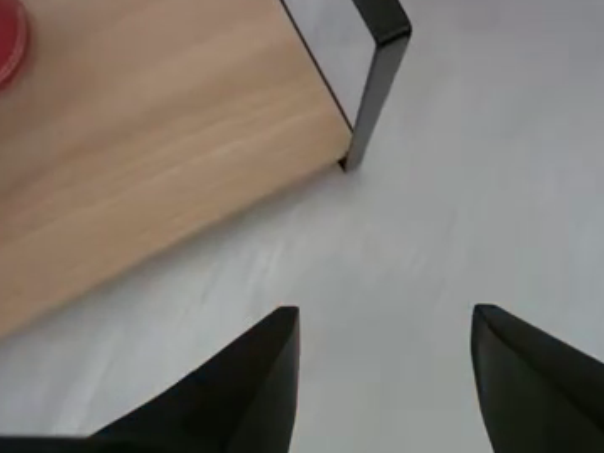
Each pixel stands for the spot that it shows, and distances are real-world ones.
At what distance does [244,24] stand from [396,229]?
140mm

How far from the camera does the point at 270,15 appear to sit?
28.1 centimetres

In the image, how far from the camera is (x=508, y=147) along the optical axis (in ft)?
1.05

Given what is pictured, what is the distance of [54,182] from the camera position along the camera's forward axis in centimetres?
27.9

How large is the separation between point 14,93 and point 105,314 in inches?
5.01

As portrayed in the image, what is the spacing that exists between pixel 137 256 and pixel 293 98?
11.1cm

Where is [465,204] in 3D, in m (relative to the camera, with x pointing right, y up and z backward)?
(0.097, 0.013, -0.317)

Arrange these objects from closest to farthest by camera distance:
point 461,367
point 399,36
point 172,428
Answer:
point 172,428 < point 399,36 < point 461,367

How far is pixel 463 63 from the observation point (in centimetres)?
32.4

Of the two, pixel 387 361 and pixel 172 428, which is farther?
pixel 387 361

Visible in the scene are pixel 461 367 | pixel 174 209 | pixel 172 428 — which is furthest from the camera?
pixel 461 367

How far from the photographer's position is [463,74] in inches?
12.72

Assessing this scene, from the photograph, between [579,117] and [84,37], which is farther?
[579,117]

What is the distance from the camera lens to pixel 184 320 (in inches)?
12.49

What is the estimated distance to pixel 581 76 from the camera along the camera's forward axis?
1.054 feet

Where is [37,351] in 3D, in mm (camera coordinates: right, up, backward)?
(-151, -72, -319)

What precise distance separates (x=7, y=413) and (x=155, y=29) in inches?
9.03

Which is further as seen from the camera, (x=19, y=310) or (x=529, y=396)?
(x=19, y=310)

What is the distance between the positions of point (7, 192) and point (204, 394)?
0.832ft

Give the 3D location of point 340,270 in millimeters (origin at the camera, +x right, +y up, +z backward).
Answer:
(23, -25, -316)

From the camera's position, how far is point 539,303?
0.31m

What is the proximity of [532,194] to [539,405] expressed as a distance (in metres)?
0.27

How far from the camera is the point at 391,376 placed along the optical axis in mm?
311
